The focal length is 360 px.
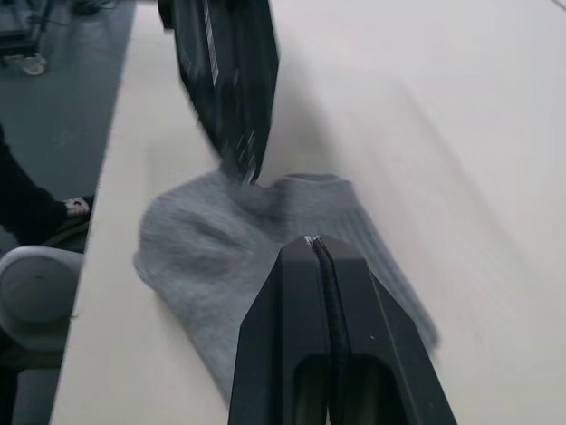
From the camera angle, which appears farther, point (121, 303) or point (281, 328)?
point (121, 303)

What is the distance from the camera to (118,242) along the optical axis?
159 mm

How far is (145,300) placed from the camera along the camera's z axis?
0.143 metres

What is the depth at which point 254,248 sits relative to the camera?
140 millimetres

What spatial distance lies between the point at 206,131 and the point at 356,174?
10.0 cm

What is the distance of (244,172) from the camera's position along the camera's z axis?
108mm

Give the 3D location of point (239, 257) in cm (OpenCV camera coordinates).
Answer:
(-1.7, 1.7, 13.6)

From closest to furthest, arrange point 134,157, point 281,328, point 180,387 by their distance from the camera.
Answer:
point 281,328 → point 180,387 → point 134,157

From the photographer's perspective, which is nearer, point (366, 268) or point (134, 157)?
point (366, 268)

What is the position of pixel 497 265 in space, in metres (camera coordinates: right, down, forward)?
(0.099, 0.025, 0.162)

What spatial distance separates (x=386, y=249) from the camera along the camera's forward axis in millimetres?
160

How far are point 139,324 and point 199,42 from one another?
10.6 centimetres

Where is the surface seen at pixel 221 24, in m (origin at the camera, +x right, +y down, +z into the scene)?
(-0.020, -0.060, 0.111)

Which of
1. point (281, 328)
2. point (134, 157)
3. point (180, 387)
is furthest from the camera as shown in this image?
point (134, 157)

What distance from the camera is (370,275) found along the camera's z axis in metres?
0.073

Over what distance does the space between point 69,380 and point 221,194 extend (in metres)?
0.091

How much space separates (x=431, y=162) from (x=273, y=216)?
0.103 metres

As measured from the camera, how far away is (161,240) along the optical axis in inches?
5.46

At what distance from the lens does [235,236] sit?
139 millimetres

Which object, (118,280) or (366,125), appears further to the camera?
(366,125)

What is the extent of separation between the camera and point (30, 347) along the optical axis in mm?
292

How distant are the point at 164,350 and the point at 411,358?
10.4 centimetres

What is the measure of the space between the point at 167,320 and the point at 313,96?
160 millimetres
